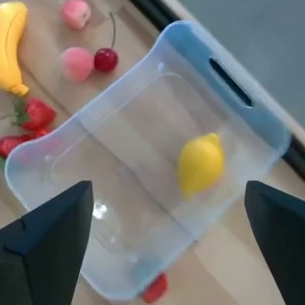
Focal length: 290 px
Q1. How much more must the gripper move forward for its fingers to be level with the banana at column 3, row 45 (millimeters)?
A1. About 193 mm along the axis.

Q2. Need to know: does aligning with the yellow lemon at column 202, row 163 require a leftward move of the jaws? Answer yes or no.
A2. No.

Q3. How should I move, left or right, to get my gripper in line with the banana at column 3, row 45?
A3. Easy: left.

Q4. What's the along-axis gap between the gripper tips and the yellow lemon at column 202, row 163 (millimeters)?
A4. Something like 145 mm.

